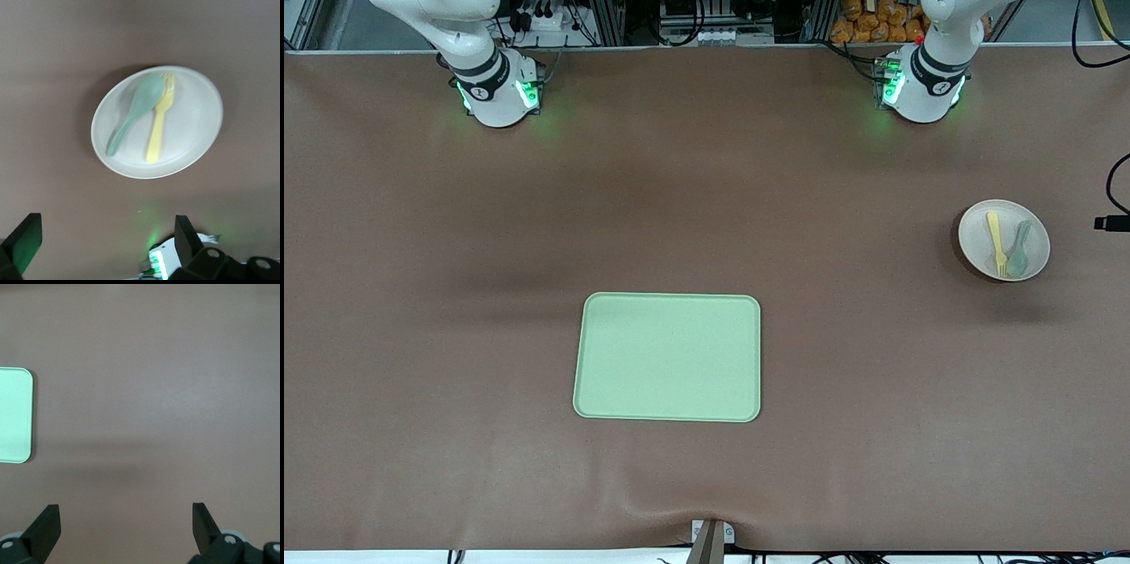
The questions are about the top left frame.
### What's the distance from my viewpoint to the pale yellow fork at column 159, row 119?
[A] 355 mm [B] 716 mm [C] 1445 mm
A

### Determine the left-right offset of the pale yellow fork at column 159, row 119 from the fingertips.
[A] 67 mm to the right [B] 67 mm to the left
A

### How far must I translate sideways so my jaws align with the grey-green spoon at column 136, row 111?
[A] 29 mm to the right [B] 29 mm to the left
A

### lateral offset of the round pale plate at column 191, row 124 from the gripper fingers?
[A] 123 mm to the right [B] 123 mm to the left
A

